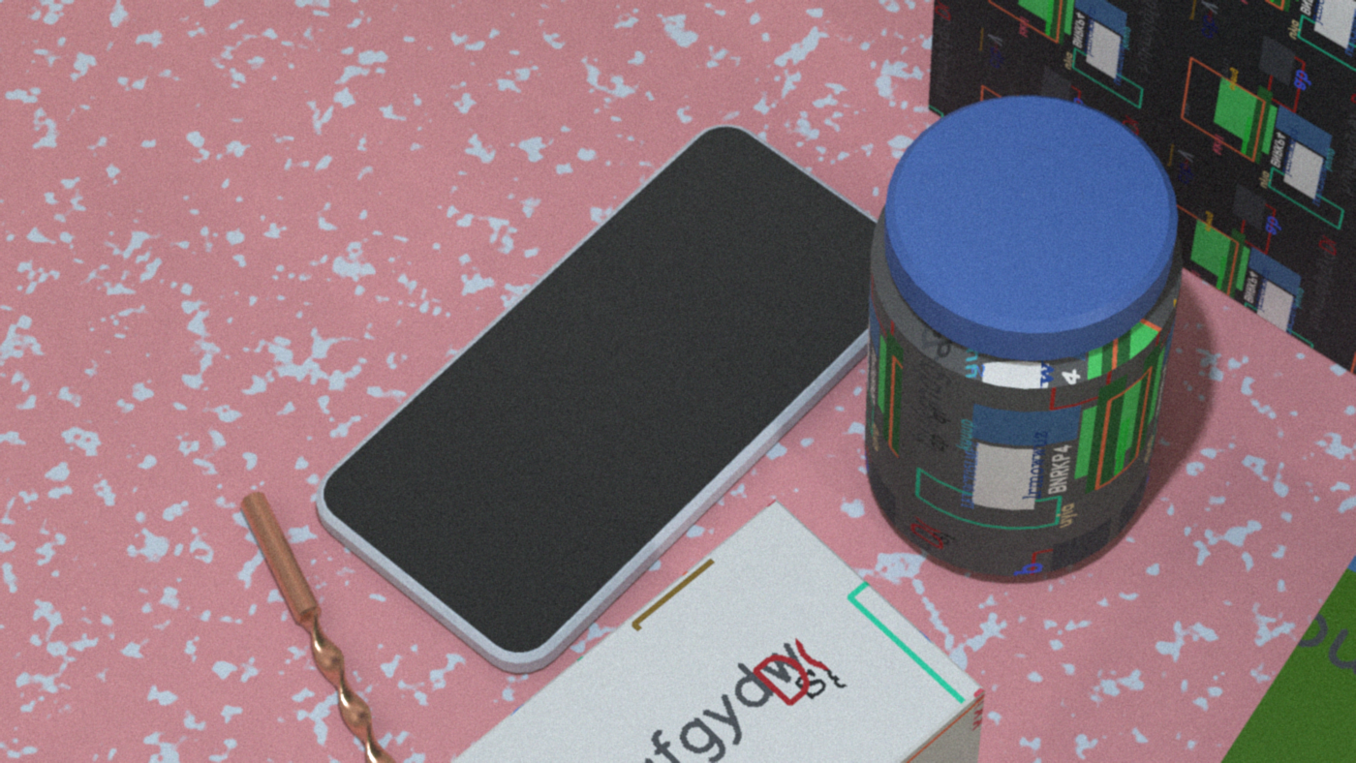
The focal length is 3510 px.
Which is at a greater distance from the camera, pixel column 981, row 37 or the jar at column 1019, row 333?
Pixel column 981, row 37
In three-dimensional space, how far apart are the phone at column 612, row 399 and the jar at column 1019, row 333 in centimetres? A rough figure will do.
Roughly 14 cm
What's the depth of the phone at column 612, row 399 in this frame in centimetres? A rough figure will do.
Roughly 87 cm
